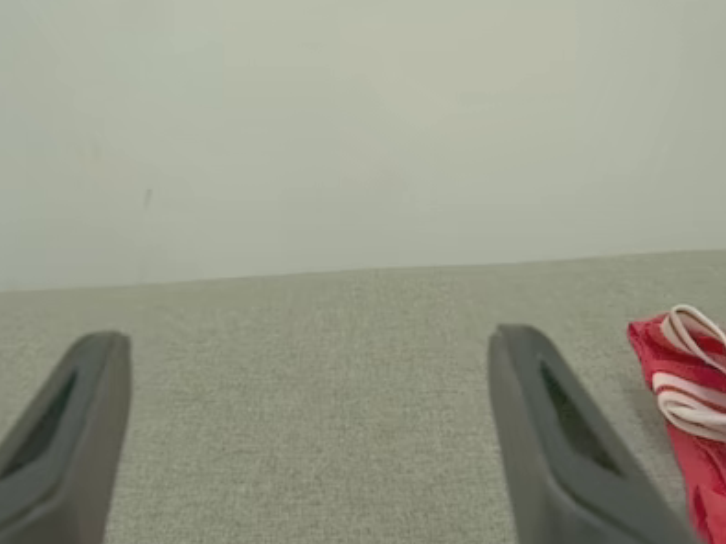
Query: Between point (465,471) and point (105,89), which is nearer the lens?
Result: point (465,471)
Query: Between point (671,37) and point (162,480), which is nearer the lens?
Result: point (162,480)
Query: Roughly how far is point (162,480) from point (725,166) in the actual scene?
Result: 51.5 cm
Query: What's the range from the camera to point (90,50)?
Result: 63.8 cm
